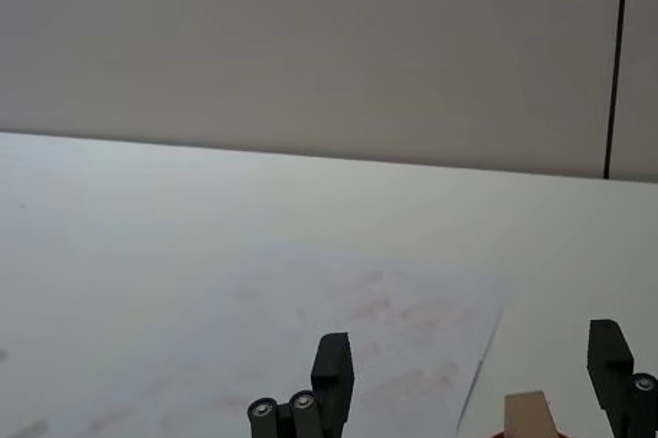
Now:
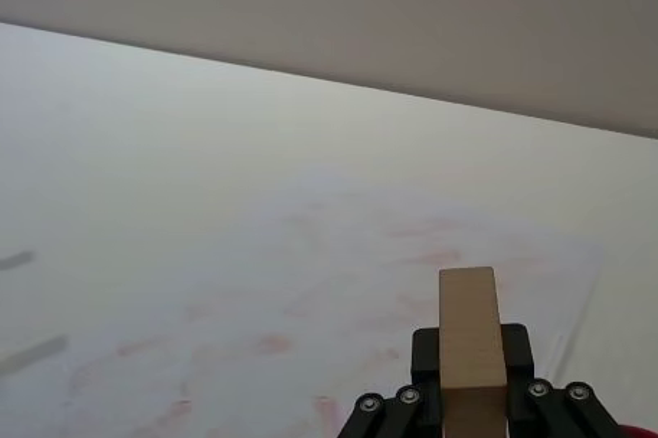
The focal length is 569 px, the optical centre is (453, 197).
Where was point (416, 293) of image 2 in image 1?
[351, 340]
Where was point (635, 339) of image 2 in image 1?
[534, 356]
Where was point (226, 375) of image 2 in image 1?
[192, 433]
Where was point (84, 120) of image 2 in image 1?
[37, 215]
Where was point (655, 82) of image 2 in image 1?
[548, 128]
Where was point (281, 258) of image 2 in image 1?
[232, 324]
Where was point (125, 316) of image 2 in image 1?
[97, 394]
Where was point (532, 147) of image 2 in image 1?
[449, 196]
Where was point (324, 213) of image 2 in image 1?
[268, 279]
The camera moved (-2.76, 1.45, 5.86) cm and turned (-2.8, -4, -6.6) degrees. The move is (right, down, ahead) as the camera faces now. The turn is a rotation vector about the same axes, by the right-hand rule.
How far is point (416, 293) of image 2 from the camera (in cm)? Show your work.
Match in image 1: (351, 340)
Lens distortion: small
Without the rotation = (351, 340) rotated by (2.8, 4, 6.6) degrees = (379, 299)
Shift in x = 379 - 416 = -37 px
Pixels from centre = 379 - 453 = -74 px
Depth = (focal length * move right - pixels from centre * move ahead) / shift = (569 * (-2.76) - (-74) * 5.86) / (-37) = (-1570.44 - (-433.64)) / (-37) = -1136.8 / (-37) = 30.7 cm
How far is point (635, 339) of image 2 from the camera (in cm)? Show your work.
Match in image 1: (534, 356)
Lens distortion: small
Without the rotation = (534, 356) rotated by (2.8, 4, 6.6) degrees = (556, 339)
Shift in x = 556 - 635 = -79 px
Pixels from centre = 556 - 453 = 103 px
Depth = (focal length * move right - pixels from centre * move ahead) / shift = (569 * (-2.76) - 103 * 5.86) / (-79) = (-1570.44 - 603.58) / (-79) = -2174.02 / (-79) = 27.5 cm
